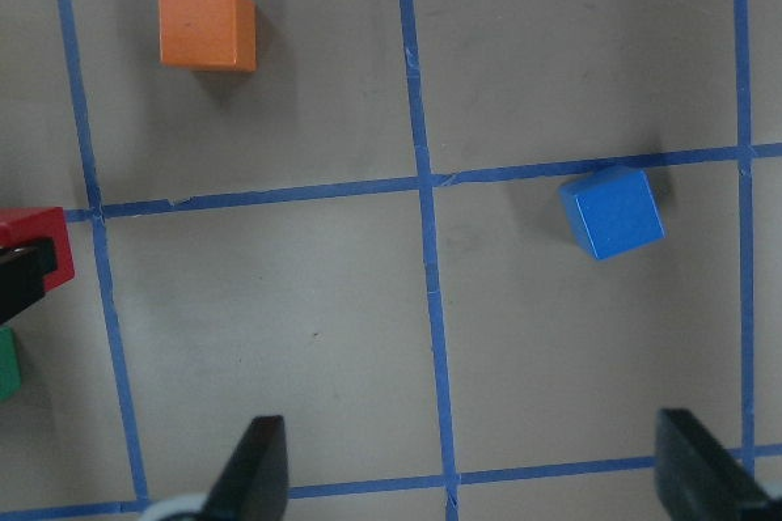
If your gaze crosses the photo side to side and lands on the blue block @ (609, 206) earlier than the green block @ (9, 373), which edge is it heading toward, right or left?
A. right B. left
B
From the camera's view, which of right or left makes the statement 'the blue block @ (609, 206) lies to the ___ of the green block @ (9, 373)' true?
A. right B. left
A
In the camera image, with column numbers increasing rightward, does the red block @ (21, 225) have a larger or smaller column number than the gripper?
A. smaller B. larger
A
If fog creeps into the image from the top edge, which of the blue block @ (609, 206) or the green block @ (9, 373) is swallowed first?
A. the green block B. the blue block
B
